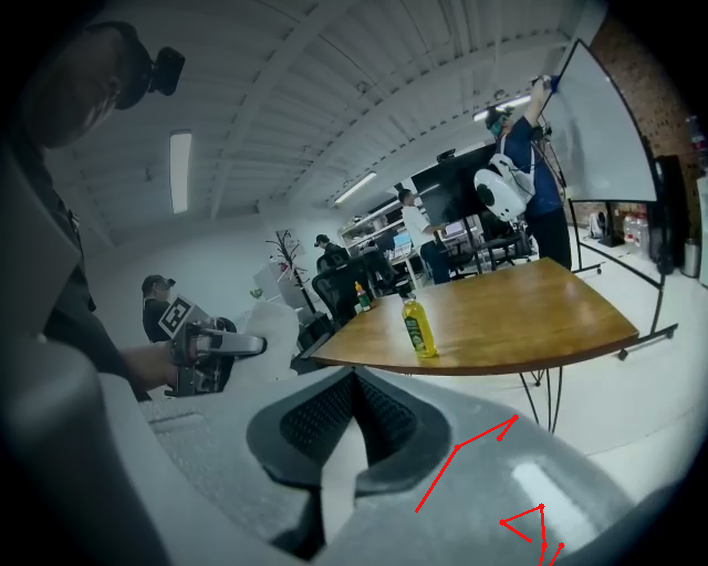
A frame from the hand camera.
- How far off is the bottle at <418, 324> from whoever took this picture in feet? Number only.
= 1.3
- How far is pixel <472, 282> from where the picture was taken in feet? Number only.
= 2.2
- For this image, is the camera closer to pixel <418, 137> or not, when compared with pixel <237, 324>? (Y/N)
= N
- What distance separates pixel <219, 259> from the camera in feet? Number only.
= 7.6
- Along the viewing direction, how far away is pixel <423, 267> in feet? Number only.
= 11.4
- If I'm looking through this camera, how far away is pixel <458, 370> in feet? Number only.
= 1.0
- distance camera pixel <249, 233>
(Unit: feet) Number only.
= 9.2
